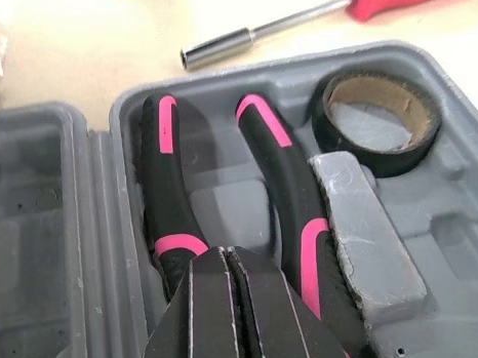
Operator: how wide the black tape roll seen at [394, 93] is?
A. 3.8 cm
B. 5.4 cm
C. 7.7 cm
D. 2.7 cm
Robot: A
